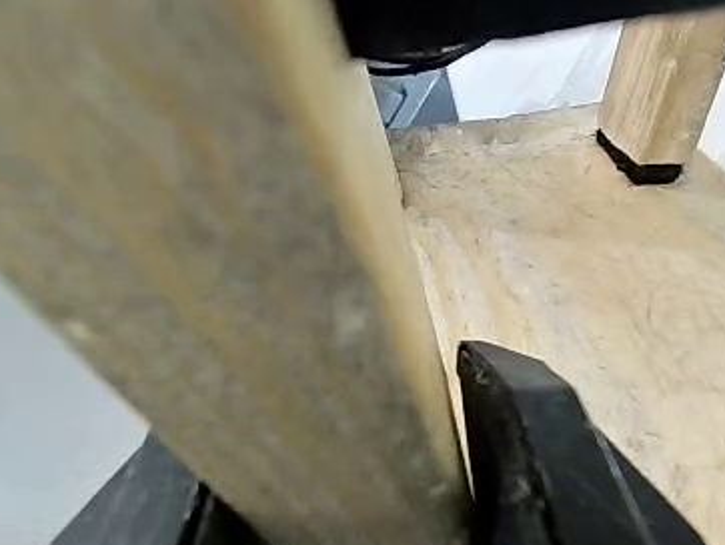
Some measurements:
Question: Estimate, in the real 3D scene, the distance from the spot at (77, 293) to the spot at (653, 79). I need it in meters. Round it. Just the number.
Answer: 0.22

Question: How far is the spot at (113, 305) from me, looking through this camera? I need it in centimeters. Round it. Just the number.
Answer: 5

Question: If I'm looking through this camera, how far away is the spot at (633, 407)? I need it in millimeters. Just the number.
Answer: 150

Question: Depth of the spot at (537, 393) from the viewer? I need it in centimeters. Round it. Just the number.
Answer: 7

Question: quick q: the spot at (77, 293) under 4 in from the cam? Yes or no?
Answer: yes

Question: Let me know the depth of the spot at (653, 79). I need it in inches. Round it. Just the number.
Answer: 9

